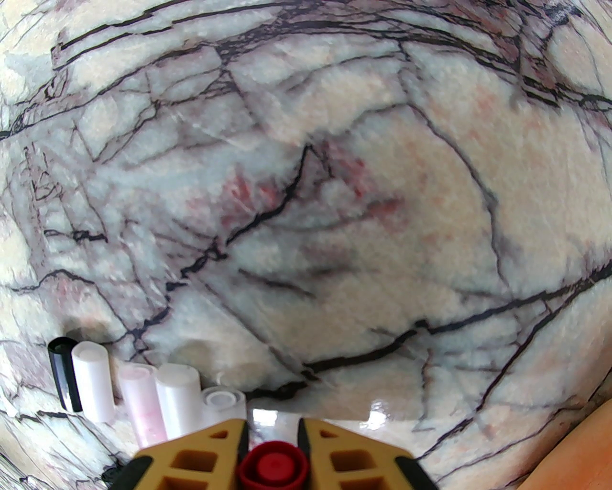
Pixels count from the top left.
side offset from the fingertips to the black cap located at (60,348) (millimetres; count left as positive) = 90
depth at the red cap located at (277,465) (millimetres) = 62
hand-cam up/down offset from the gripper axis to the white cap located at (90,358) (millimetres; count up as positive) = 3
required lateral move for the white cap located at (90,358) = left
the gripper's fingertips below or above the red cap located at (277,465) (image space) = above
